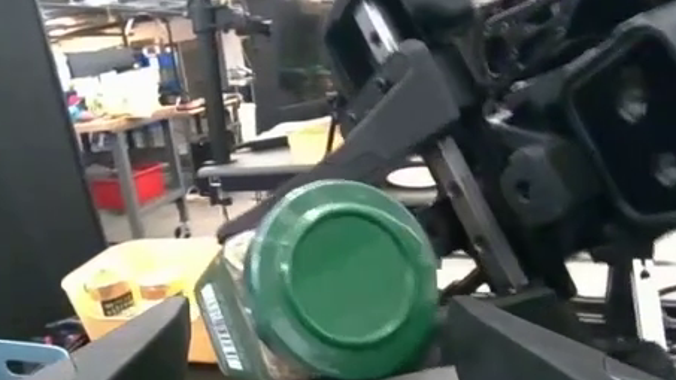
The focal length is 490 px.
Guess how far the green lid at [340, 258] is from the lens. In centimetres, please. 11.1
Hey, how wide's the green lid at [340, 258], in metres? 0.045
